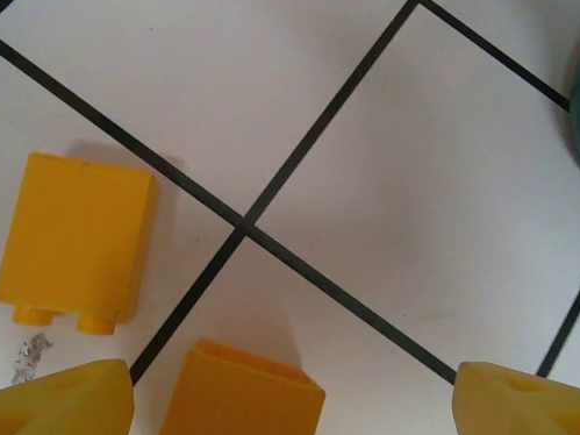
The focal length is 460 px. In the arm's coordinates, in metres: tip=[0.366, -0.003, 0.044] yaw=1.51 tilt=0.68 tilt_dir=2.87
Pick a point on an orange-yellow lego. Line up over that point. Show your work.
Orange-yellow lego: pixel (236, 418)
Going straight down, the gripper lands at: (288, 380)
Offset right in the picture ≈ -0.011 m
Offset up in the picture ≈ -0.008 m
Picture right, in the arm's axes = (cos(yaw), sin(yaw)) = (cos(1.51), sin(1.51)) = (0.061, 0.998)
Picture up, in the arm's axes = (-sin(yaw), cos(yaw)) = (-0.998, 0.061)
Move = offset right × picture right + offset up × picture up = -0.011 × (0.061, 0.998) + (-0.008) × (-0.998, 0.061) = (0.007, -0.011) m
Target = tip + move = (0.366, -0.003) + (0.007, -0.011) = (0.373, -0.014) m
Distance to move = √(0.007² + (-0.011)²) = 0.013 m
Lined up before the move (within 0.02 m)? 0.013 < 0.02, so yes
